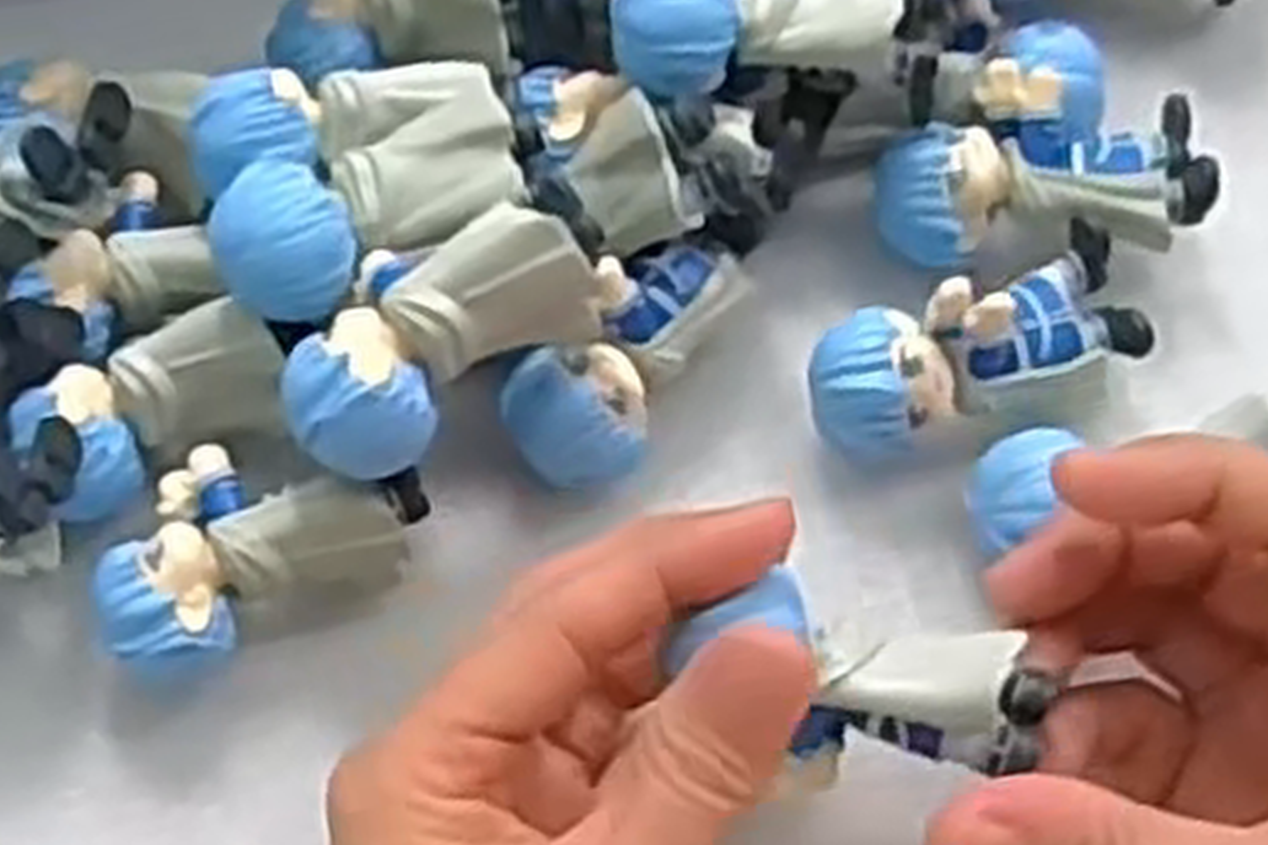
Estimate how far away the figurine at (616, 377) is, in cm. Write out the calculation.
Opposite edges: (518, 464), (745, 278)
Real size: about 5.6 cm
Size in the image = sqrt((745 - 518)^2 + (464 - 278)^2) = 293 px
Focal length: about 1860 px
Distance from the camera = focal length * real size / size in the image = 1860 * 5.6 / 293 = 35.5 cm
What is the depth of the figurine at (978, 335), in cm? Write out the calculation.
Opposite edges: (814, 432), (1142, 311)
Real size: about 6.6 cm
Size in the image = sqrt((1142 - 814)^2 + (432 - 311)^2) = 350 px
Distance from the camera = focal length * real size / size in the image = 1860 * 6.6 / 350 = 35.1 cm
